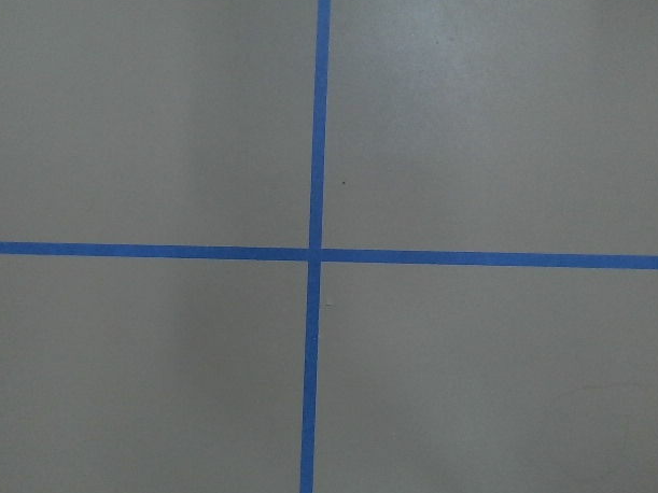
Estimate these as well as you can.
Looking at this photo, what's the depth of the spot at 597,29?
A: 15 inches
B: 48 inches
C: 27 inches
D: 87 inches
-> A
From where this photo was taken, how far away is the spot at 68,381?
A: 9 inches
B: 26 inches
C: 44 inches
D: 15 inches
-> D
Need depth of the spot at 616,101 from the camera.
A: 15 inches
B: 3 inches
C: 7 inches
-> A
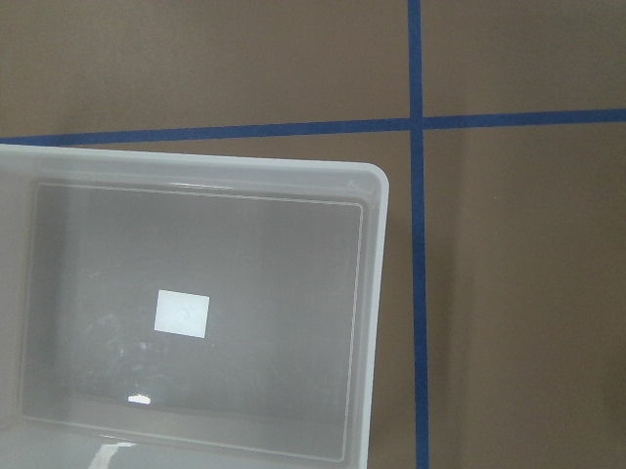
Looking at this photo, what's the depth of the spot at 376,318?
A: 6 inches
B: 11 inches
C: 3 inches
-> B
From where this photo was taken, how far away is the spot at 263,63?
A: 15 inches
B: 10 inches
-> A
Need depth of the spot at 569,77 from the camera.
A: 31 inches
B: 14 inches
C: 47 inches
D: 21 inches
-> B
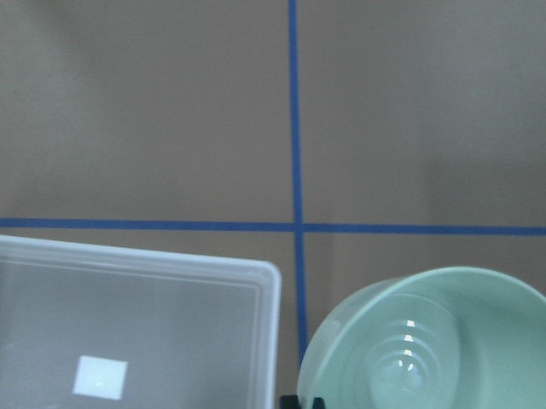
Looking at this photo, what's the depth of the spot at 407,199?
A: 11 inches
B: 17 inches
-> B
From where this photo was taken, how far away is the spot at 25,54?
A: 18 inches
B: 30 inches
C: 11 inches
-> A
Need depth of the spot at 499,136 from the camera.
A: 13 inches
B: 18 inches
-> B
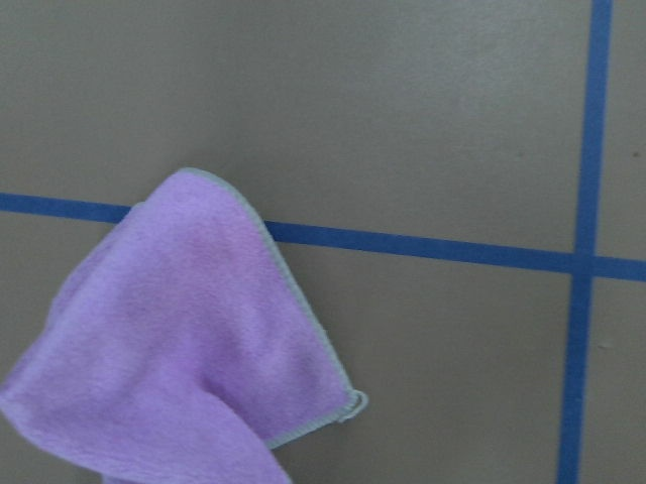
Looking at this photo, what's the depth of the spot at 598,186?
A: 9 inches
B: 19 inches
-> A
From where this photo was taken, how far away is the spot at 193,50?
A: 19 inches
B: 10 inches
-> B
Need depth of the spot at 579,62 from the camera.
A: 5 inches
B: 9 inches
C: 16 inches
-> B
